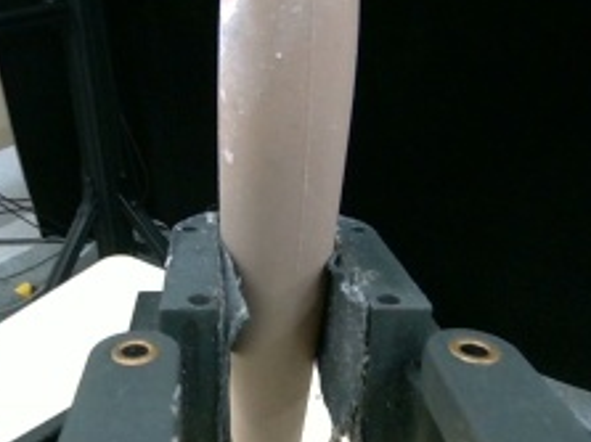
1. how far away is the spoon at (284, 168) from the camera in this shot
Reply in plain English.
The range from the camera to the spoon at (284, 168) is 8.4 cm.
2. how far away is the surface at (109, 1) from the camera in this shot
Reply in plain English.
The range from the camera to the surface at (109, 1) is 124.4 cm.
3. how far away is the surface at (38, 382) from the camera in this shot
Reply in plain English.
The range from the camera to the surface at (38, 382) is 45.7 cm.
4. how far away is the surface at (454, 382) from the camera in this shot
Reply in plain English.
The range from the camera to the surface at (454, 382) is 6.8 cm.
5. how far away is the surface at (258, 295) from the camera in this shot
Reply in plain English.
The range from the camera to the surface at (258, 295) is 9.3 cm.
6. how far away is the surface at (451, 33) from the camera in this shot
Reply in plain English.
The range from the camera to the surface at (451, 33) is 92.5 cm.
